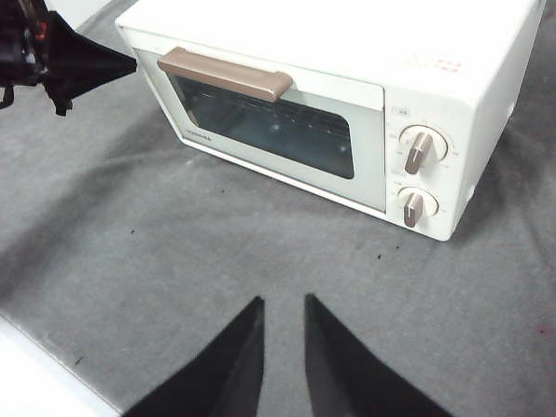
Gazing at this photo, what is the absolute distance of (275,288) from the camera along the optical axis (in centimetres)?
44.6

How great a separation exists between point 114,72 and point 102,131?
239mm

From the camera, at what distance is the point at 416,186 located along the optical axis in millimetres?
363

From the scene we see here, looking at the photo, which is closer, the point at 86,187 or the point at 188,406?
the point at 188,406

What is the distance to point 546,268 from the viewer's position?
39.9 cm

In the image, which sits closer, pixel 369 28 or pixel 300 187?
pixel 369 28

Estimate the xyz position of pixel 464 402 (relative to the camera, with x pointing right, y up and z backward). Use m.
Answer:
(0.155, -0.161, -0.349)

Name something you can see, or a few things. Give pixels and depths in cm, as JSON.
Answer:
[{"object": "oven", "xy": [350, 42], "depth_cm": 32.6}]

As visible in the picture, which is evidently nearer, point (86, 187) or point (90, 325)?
point (90, 325)

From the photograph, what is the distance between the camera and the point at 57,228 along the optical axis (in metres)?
0.562

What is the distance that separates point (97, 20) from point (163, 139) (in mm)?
448

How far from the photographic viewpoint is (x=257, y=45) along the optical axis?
0.349 meters

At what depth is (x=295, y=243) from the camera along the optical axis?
0.473m

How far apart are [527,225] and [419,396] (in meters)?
0.423

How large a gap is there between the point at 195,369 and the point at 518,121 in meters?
0.541

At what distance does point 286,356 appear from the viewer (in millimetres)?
402

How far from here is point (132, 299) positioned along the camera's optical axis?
1.556 feet

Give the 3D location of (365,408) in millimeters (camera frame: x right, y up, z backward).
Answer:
(14, -32, -68)
